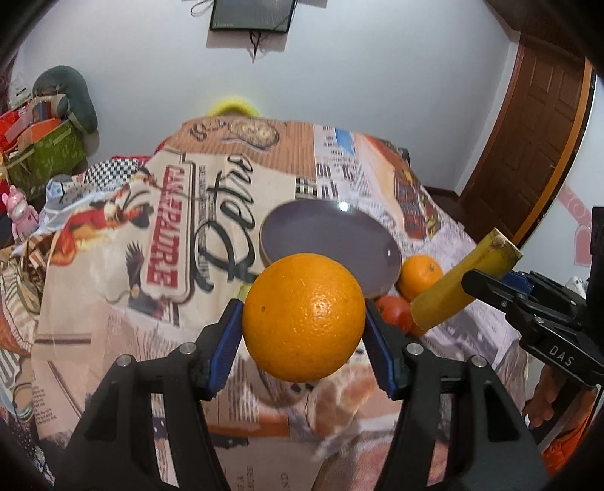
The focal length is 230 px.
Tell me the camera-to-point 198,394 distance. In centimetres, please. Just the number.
5.8

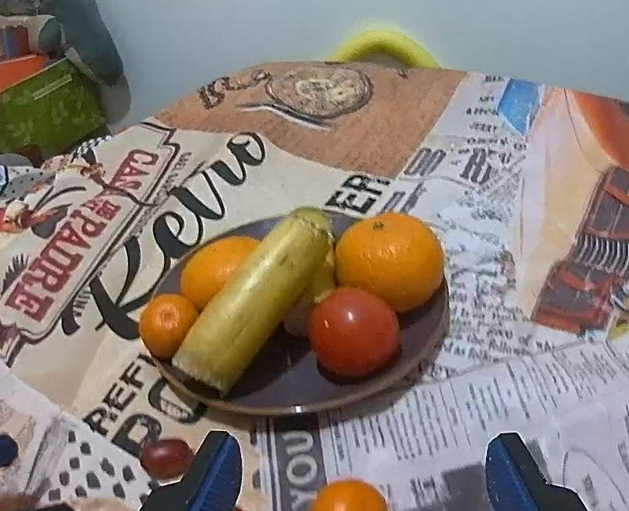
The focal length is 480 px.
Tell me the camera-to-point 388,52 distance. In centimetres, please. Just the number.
124.7

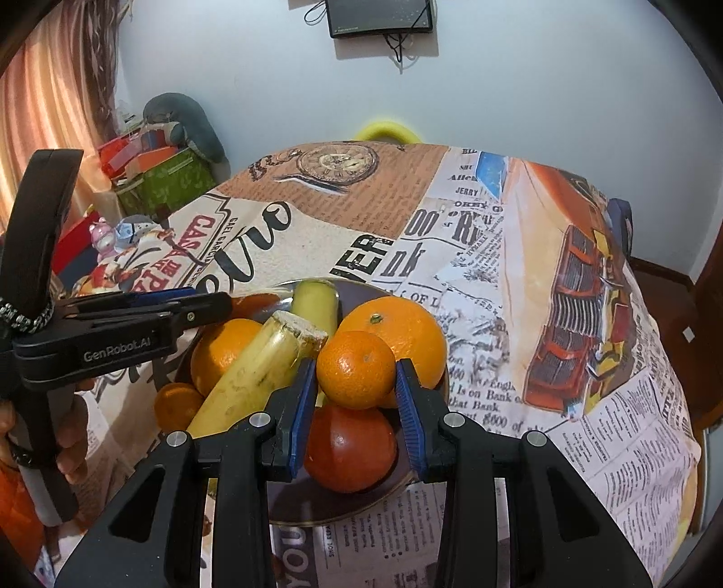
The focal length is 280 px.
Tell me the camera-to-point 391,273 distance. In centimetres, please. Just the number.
26.3

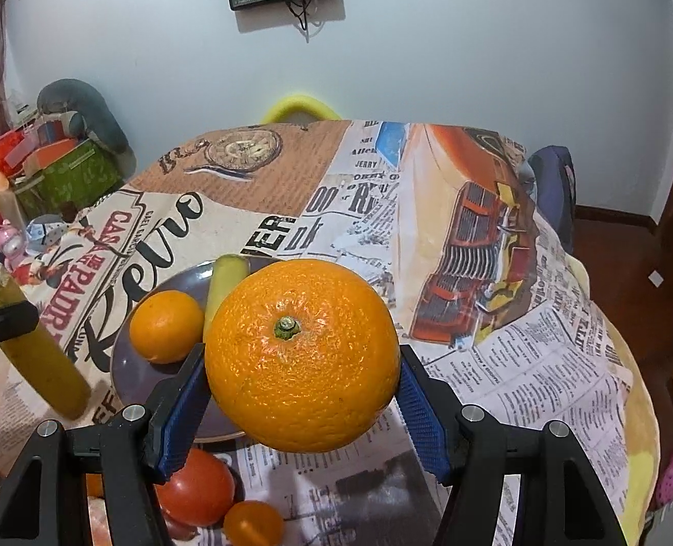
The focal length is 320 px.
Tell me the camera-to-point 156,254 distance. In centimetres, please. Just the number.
33.2

